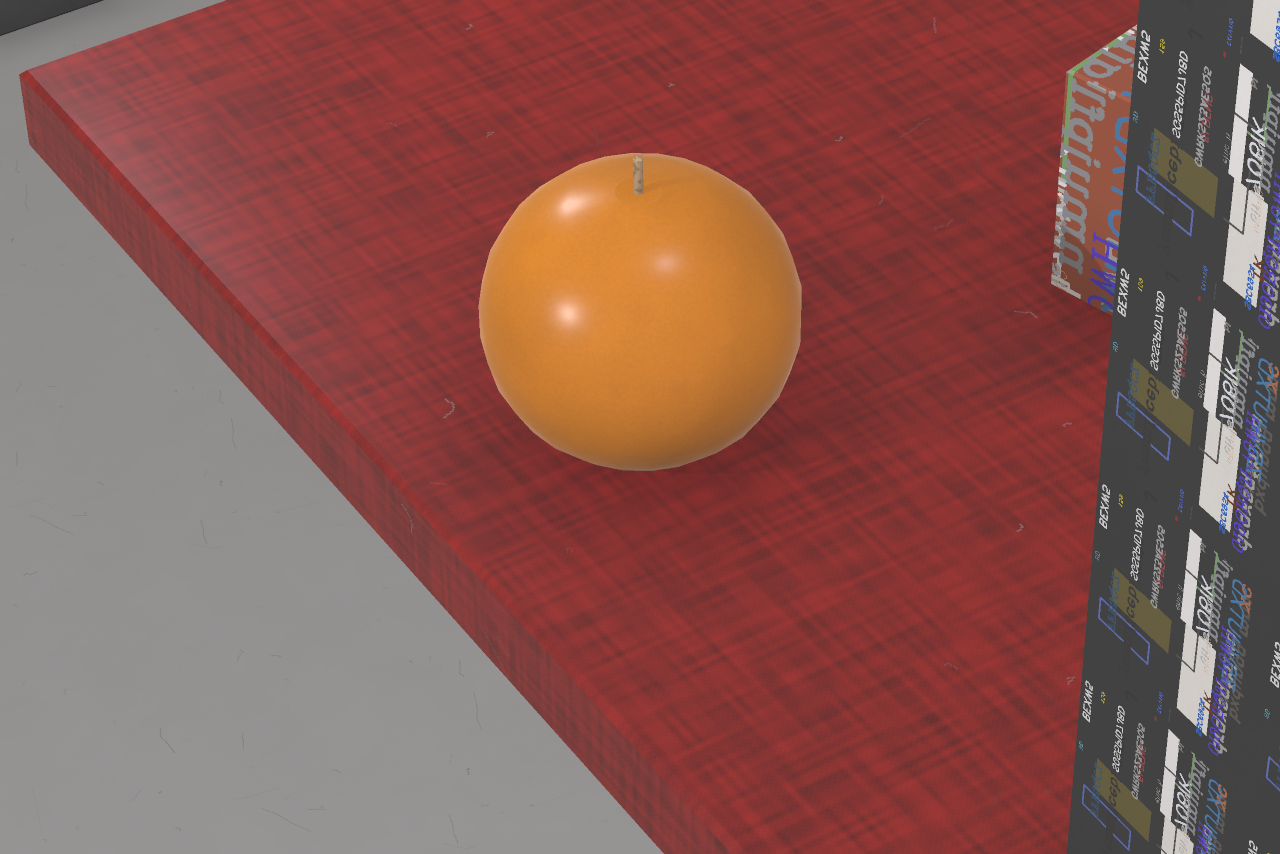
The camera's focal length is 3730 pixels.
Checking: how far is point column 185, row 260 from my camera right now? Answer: About 1.055 meters.
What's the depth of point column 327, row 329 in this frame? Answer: About 1.024 meters.
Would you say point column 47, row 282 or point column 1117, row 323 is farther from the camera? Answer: Point column 47, row 282.
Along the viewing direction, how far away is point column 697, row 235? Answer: About 0.932 meters.
